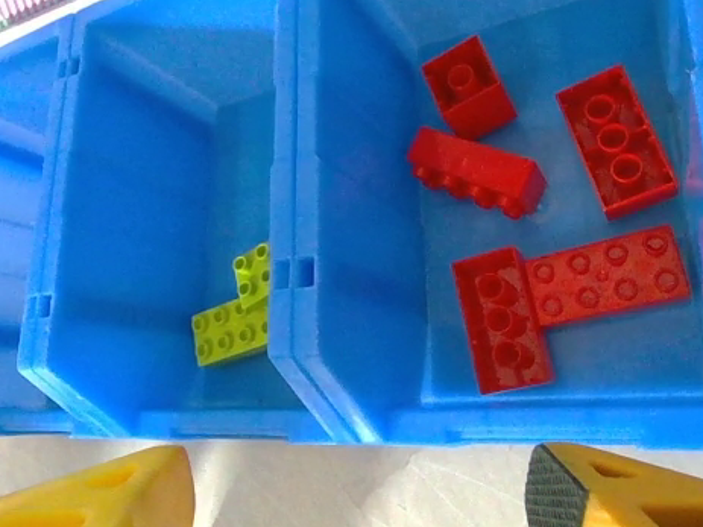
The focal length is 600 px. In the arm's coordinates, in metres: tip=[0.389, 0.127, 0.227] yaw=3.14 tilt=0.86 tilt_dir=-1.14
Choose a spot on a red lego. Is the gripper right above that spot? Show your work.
Red lego: at (623, 152)
Going straight down, the gripper lands at: (563, 446)
Gap right in the picture ≈ 0.045 m
Gap up in the picture ≈ 0.126 m
Picture right, in the arm's axes = (cos(yaw), sin(yaw)) = (cos(3.14), sin(3.14)) = (-1.000, 0.002)
Picture up, in the arm's axes = (-sin(yaw), cos(yaw)) = (-0.002, -1.000)
Move = gap right × picture right + gap up × picture up = 0.045 × (-1.000, 0.002) + 0.126 × (-0.002, -1.000) = (-0.045, -0.126) m
Goal = tip + move = (0.389, 0.127) + (-0.045, -0.126) = (0.344, 0.001) m
Length of the move = √((-0.045)² + (-0.126)²) = 0.134 m
Lined up (within 0.02 m)? 0.134 ≥ 0.02, so no
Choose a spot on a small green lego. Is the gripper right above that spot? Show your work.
Small green lego: at (252, 266)
Going straight down, the gripper lands at: (563, 446)
Gap right in the picture ≈ -0.152 m
Gap up in the picture ≈ 0.099 m
Picture right, in the arm's axes = (cos(yaw), sin(yaw)) = (cos(3.14), sin(3.14)) = (-1.000, 0.002)
Picture up, in the arm's axes = (-sin(yaw), cos(yaw)) = (-0.002, -1.000)
Move = gap right × picture right + gap up × picture up = -0.152 × (-1.000, 0.002) + 0.099 × (-0.002, -1.000) = (0.152, -0.099) m
Goal = tip + move = (0.389, 0.127) + (0.152, -0.099) = (0.541, 0.028) m
Length of the move = √(0.152² + (-0.099)²) = 0.181 m
Lined up (within 0.02 m)? 0.181 ≥ 0.02, so no
